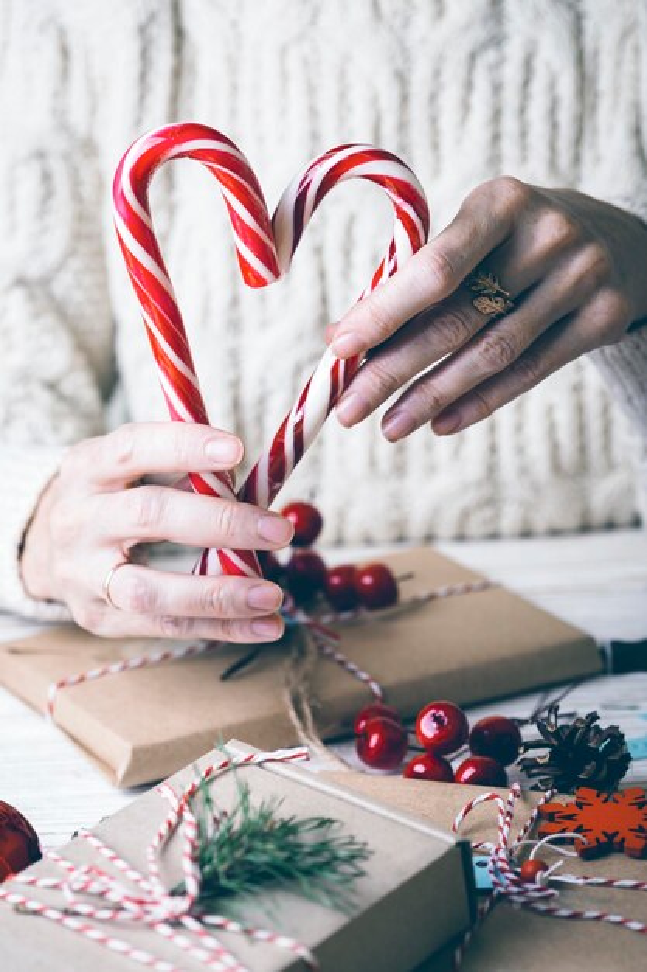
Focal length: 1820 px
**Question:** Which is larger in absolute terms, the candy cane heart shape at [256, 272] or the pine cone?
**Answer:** I'd go with the candy cane heart shape.

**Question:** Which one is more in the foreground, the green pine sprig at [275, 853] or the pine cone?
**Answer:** The green pine sprig is closer.

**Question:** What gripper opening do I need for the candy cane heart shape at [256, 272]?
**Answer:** Probably around 10.3 centimeters.

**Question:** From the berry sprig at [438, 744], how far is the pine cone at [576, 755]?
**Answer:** 6.1 centimeters or so.

